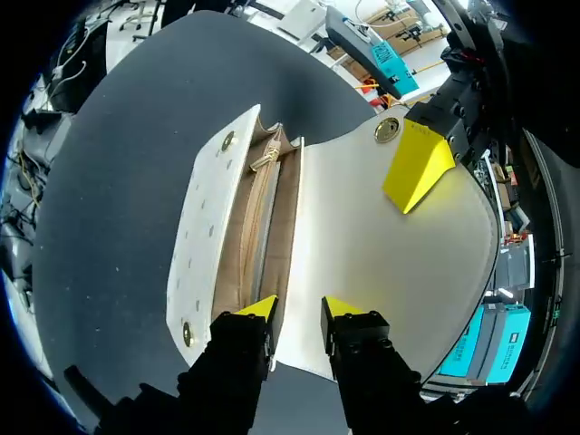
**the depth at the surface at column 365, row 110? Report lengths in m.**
0.525 m.

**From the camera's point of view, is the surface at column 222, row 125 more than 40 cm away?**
No.

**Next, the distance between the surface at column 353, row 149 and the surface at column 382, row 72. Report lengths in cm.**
127.5 cm.

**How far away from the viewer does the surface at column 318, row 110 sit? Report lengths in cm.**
37.0 cm.

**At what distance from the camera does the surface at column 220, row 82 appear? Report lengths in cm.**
23.4 cm.

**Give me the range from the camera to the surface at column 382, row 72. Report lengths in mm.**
855 mm.

